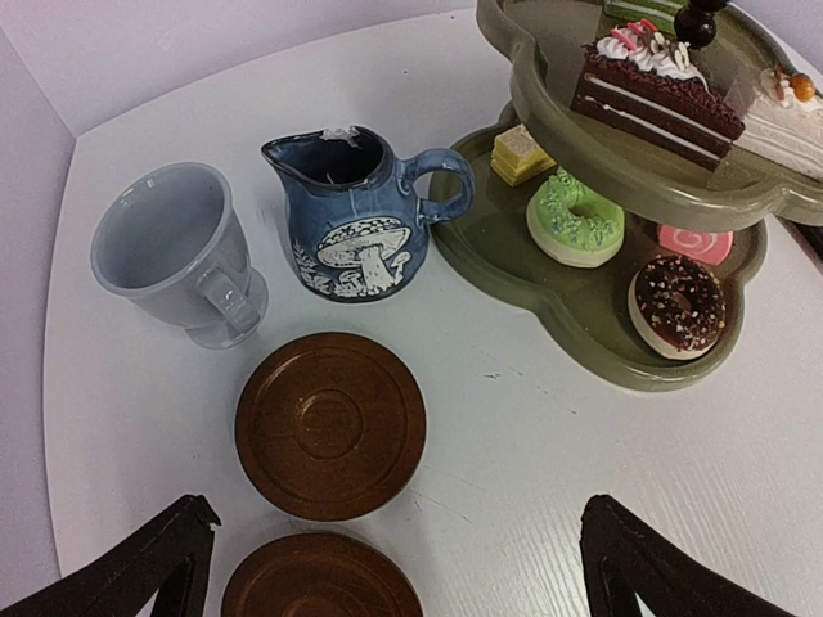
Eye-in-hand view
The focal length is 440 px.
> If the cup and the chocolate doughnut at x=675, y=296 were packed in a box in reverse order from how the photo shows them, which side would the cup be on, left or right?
Right
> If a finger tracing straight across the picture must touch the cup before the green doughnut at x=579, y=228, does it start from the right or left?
Left
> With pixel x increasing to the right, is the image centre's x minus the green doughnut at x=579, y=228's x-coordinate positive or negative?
Negative
